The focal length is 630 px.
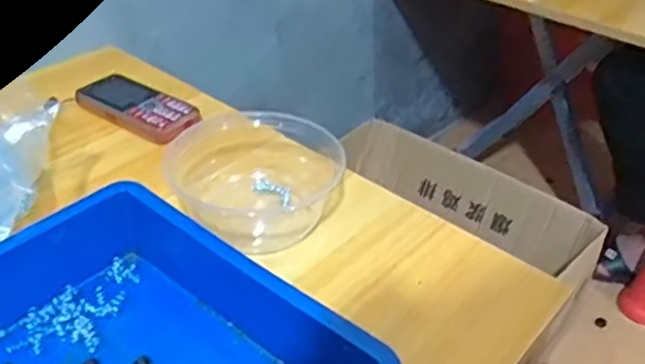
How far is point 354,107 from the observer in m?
1.279

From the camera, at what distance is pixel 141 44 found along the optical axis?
816 millimetres

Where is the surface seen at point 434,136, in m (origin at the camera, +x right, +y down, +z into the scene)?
(0.294, -0.119, 1.651)

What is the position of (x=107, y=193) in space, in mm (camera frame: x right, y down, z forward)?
(-153, 8, 448)

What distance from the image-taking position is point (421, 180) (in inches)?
45.84

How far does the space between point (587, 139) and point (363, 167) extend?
1.364 feet

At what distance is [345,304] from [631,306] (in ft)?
2.793

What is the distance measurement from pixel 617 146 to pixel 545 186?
466 mm

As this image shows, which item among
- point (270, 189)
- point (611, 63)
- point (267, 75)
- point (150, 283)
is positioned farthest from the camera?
point (267, 75)

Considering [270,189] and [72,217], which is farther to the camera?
[270,189]

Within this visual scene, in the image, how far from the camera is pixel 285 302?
368 millimetres

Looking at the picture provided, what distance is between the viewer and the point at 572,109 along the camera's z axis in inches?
46.33

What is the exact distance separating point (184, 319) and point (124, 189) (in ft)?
0.332

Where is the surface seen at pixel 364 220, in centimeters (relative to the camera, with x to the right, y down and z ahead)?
(3.5, 3.2, 52.8)

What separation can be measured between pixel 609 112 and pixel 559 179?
40.5 cm

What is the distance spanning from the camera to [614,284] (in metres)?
1.178

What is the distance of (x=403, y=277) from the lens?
472 millimetres

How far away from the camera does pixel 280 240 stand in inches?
19.91

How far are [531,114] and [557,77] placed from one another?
21.5 centimetres

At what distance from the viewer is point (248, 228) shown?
20.40 inches

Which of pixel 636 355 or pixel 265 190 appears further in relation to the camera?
pixel 636 355

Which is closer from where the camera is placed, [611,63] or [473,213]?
[611,63]

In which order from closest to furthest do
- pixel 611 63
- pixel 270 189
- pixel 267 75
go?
pixel 270 189 → pixel 611 63 → pixel 267 75
